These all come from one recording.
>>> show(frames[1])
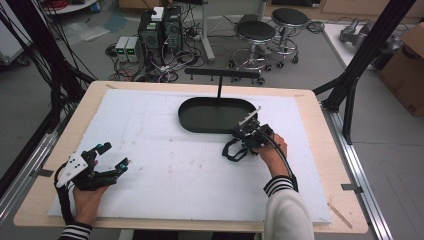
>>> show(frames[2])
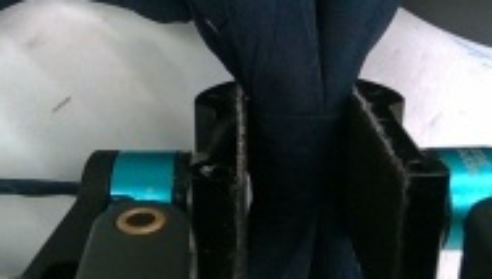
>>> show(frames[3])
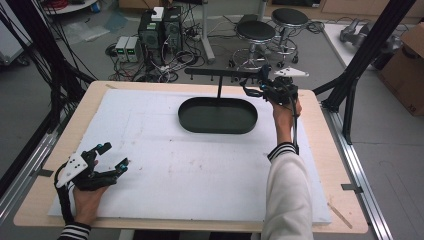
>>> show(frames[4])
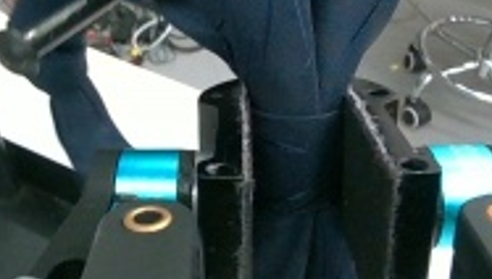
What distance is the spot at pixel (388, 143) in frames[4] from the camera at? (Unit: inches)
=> about 3.3 in
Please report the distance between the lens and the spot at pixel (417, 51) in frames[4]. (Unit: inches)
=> about 54.9 in
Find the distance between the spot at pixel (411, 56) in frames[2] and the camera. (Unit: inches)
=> about 5.3 in
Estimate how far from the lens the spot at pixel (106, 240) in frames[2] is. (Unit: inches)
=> about 2.5 in
